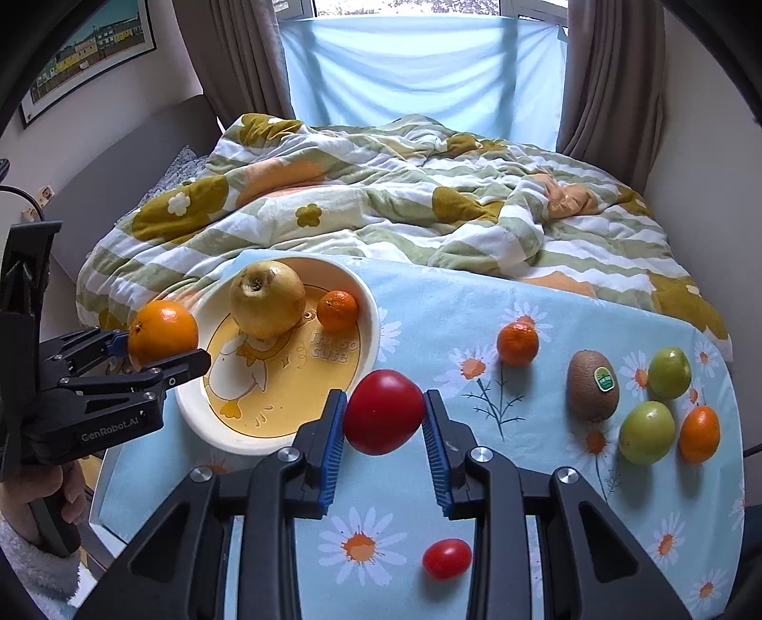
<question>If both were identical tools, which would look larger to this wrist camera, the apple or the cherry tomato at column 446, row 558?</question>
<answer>the cherry tomato</answer>
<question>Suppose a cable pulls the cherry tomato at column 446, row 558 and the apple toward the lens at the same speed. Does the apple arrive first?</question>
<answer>no</answer>
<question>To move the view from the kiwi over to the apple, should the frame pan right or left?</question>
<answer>left</answer>
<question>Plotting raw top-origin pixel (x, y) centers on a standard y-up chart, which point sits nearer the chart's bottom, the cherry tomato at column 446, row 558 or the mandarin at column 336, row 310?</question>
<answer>the mandarin</answer>
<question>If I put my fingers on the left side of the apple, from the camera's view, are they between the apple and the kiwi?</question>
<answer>no</answer>
